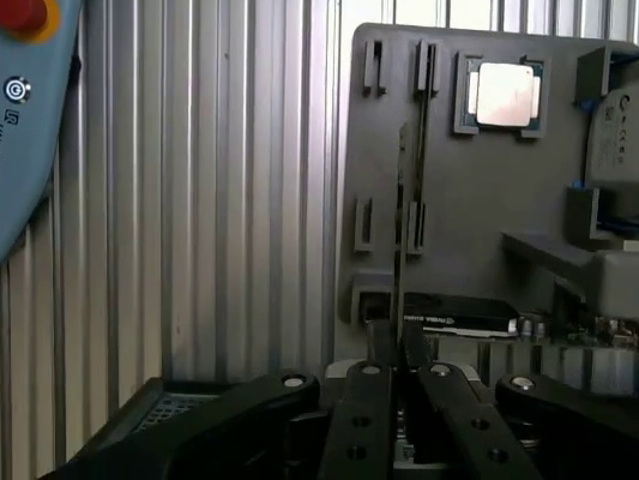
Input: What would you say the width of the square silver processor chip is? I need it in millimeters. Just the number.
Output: 48
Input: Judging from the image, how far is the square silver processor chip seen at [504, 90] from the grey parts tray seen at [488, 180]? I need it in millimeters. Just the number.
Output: 63
